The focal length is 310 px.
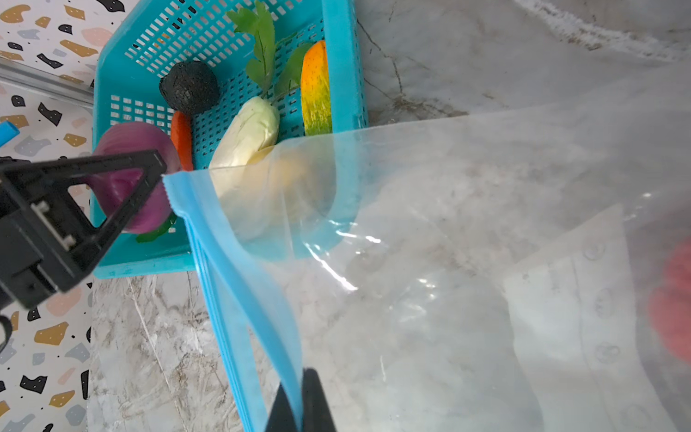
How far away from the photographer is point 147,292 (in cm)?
44.4

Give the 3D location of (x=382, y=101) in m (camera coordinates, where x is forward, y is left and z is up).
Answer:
(0.262, -0.029, 0.089)

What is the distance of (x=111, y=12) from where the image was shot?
42.5 centimetres

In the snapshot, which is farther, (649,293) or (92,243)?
(649,293)

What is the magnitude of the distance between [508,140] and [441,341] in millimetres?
133

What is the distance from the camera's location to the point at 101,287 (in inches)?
21.03

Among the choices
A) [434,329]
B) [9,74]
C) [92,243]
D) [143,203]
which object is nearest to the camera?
[92,243]

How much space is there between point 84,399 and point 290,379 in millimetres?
804

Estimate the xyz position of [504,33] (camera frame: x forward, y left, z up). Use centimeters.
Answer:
(22.2, -10.3, 11.4)

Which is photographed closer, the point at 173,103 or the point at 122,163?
the point at 122,163

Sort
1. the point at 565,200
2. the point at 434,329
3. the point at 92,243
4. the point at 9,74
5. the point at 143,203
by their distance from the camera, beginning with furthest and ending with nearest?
1. the point at 9,74
2. the point at 434,329
3. the point at 565,200
4. the point at 143,203
5. the point at 92,243

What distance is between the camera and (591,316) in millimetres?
193

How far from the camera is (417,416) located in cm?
23.5

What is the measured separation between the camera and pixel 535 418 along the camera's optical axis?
0.202 m

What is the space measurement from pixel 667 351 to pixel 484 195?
0.354ft

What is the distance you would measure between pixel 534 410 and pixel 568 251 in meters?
0.089

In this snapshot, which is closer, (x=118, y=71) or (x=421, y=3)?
(x=421, y=3)

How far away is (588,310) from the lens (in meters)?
0.194

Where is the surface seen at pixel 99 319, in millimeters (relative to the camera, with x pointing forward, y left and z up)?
(531, 468, -185)

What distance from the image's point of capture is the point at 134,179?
0.617 ft

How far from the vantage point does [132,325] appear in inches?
18.14

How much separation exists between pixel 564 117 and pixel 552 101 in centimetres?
1.1

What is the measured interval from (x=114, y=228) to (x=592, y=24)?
0.974 ft
